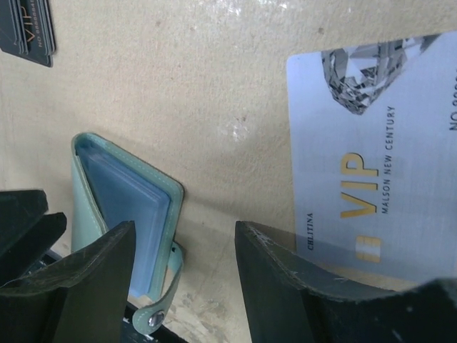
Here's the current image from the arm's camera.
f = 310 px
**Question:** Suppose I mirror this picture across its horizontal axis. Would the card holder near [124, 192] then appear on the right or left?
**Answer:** left

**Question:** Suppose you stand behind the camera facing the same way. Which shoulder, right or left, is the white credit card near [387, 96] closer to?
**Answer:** right

